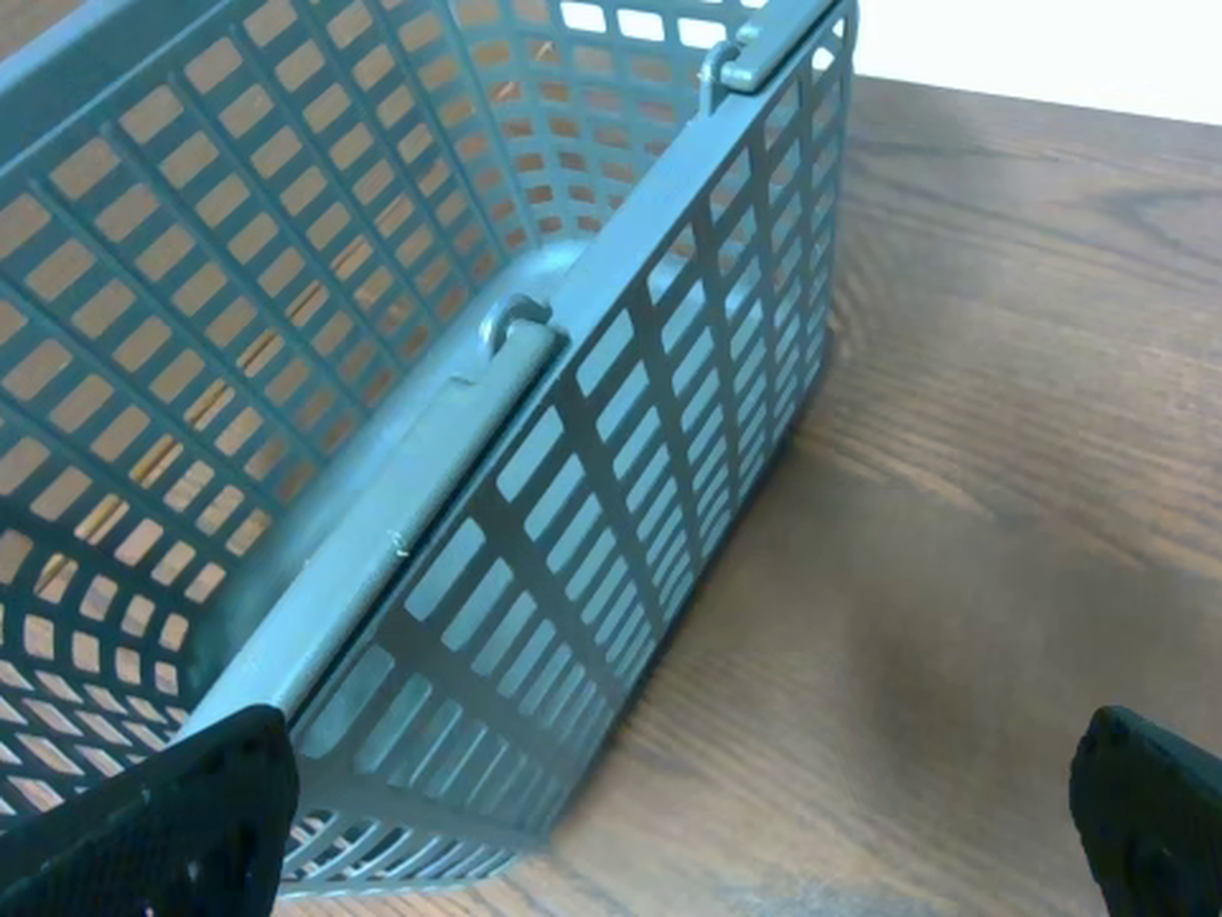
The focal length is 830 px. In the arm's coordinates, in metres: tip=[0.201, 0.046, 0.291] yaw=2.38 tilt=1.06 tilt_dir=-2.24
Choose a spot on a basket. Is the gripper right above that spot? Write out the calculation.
Basket: pixel (347, 271)
Where the gripper would land: below the picture
Error right in the picture ~ -0.216 m
Error up in the picture ~ 0.312 m
Picture right, in the arm's axes = (cos(yaw), sin(yaw)) = (cos(2.38), sin(2.38)) = (-0.724, 0.690)
Picture up, in the arm's axes = (-sin(yaw), cos(yaw)) = (-0.690, -0.724)
Move = error right * picture right + error up * picture up = -0.216 * (-0.724, 0.690) + 0.312 * (-0.690, -0.724) = (-0.059, -0.375) m
Target = tip + move = (0.201, 0.046) + (-0.059, -0.375) = (0.142, -0.329) m
Length of the move = sqrt((-0.059)**2 + (-0.375)**2) = 0.380 m
Lined up (within 0.02 m)? 0.380 >= 0.02, so no
